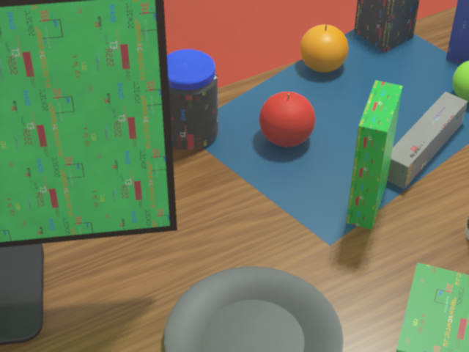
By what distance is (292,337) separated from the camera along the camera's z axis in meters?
1.158

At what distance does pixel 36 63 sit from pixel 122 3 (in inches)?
4.49

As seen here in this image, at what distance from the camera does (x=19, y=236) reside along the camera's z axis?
3.730 feet

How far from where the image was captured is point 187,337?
45.27 inches

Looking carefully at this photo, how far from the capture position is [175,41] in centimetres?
313.0

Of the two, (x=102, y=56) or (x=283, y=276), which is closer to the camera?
(x=102, y=56)

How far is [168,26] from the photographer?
3.192 metres

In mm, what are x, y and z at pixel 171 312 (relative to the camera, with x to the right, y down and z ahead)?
(-78, 170, 1172)

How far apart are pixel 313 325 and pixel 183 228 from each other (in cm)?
23.9

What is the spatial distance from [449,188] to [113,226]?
1.646 ft

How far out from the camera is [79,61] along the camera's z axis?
966mm

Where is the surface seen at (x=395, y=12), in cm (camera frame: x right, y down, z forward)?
(26.2, -26.6, 152.7)

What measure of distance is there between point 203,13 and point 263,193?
1999 millimetres

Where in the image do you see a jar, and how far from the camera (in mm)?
(193,98), 1327 mm

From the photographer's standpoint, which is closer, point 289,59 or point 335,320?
point 335,320

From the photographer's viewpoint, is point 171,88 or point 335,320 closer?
point 335,320

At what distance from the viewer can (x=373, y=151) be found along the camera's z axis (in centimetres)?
119.3

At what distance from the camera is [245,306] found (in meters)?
1.192
